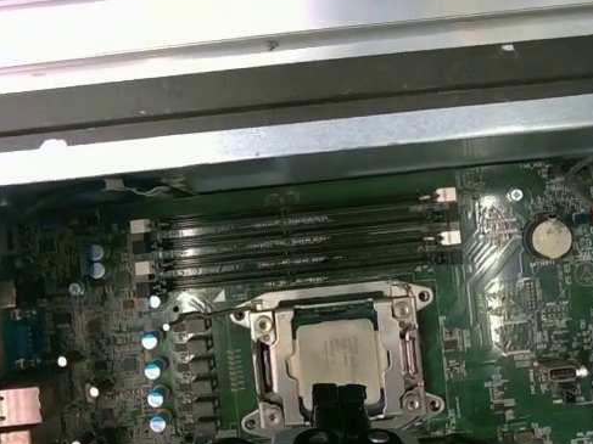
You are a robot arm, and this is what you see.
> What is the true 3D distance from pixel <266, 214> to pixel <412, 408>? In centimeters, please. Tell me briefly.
Straight-line distance, pixel <266, 214> to pixel <412, 408>: 12.0 cm.
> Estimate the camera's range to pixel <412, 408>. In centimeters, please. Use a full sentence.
As far as I can tell, pixel <412, 408> is 23.7 cm from the camera.
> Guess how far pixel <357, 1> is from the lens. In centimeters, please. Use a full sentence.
The distance between the lens and pixel <357, 1> is 27.2 cm.
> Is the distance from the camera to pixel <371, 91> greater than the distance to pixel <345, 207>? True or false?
False
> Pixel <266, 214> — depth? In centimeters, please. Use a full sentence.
From the lens, pixel <266, 214> is about 24.5 cm away.
